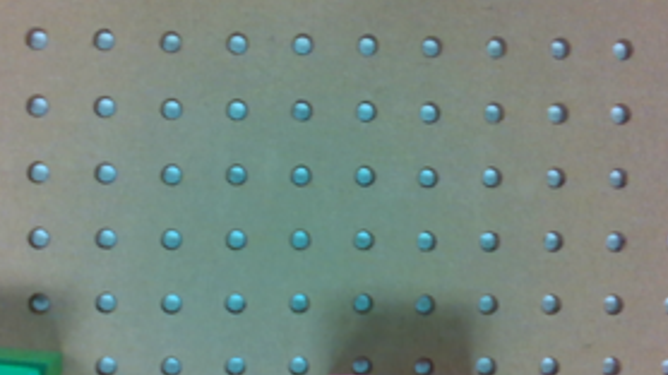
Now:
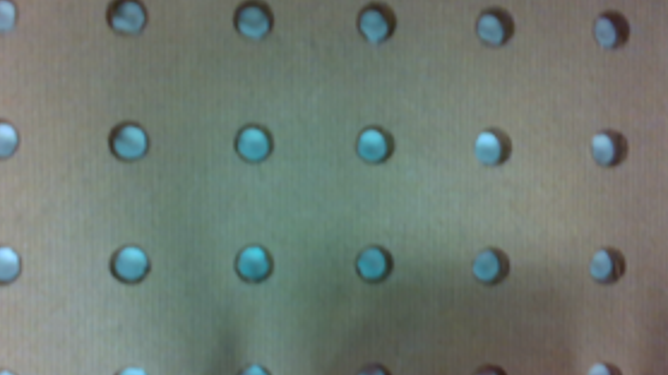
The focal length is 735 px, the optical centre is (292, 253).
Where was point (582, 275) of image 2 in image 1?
[474, 309]
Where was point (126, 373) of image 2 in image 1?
[232, 360]
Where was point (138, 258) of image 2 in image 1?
[238, 299]
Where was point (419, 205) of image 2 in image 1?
[386, 272]
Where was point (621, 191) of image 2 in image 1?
[496, 265]
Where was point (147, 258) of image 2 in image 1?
[244, 299]
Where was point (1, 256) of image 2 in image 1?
[170, 299]
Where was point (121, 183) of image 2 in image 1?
[231, 262]
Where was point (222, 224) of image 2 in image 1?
[282, 283]
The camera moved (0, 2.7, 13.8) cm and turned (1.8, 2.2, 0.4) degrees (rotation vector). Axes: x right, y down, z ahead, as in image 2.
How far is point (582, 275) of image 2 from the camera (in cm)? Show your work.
In image 1: (474, 309)
Lens distortion: small
With the camera's turn undone = (474, 309) rotated by (-1.8, -2.2, -0.4) degrees = (445, 331)
Disparity in x = 445 − 582 = -137 px
Pixels from centre = 445 − 292 = 153 px
Depth = (focal length × move right − pixels from centre × move ahead) ÷ disparity = (735 × 0 − 153 × 13.8) ÷ (-137) = (0 − 2111.4) ÷ (-137) = -2111.4 ÷ (-137) = 15.4 cm
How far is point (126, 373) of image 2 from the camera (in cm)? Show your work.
In image 1: (232, 360)
Lens distortion: small
With the camera's turn undone = (232, 360) rotated by (-1.8, -2.2, -0.4) degrees = (204, 385)
Disparity in x = 204 − 126 = 78 px
Pixels from centre = 204 − 292 = -88 px
Depth = (focal length × move right − pixels from centre × move ahead) ÷ disparity = (735 × 0 − (-88) × 13.8) ÷ 78 = (0 − (-1214.4)) ÷ 78 = 1214.4 ÷ 78 = 15.6 cm
